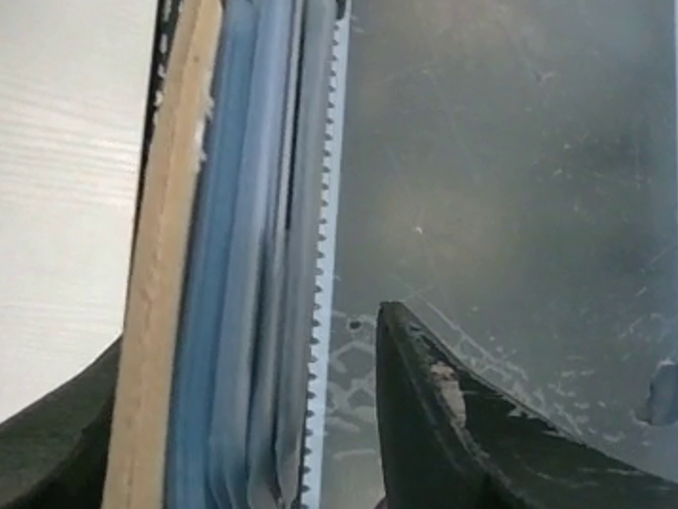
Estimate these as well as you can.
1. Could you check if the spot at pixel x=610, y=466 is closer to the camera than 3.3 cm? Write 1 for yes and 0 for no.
0
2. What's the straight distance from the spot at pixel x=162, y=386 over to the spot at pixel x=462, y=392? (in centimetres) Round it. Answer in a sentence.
The segment joining the spot at pixel x=162, y=386 and the spot at pixel x=462, y=392 has a length of 4 cm.
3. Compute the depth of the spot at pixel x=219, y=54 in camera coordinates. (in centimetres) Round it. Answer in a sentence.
Measured from the camera, the spot at pixel x=219, y=54 is 8 cm away.
